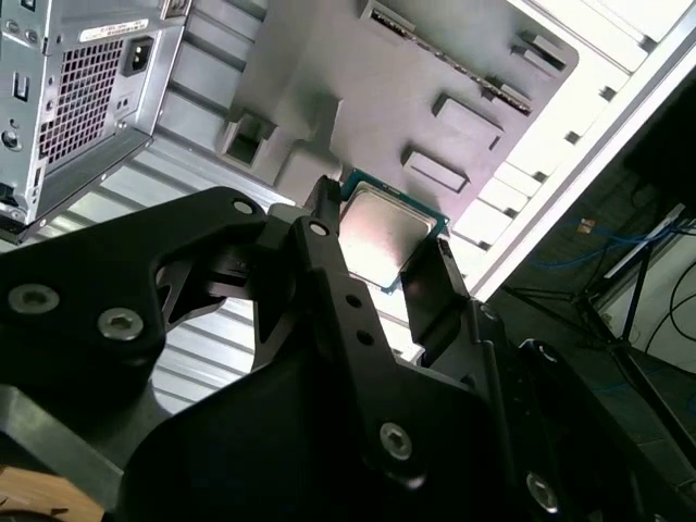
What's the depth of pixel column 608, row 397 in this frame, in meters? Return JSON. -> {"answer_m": 1.736}
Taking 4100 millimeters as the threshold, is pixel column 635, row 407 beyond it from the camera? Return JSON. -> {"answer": false}
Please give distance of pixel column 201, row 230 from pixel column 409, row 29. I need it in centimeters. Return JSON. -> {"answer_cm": 25.6}
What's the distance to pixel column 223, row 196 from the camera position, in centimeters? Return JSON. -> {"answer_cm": 10.8}
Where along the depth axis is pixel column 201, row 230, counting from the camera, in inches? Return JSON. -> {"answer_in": 3.7}
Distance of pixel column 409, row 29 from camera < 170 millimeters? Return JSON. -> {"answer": false}
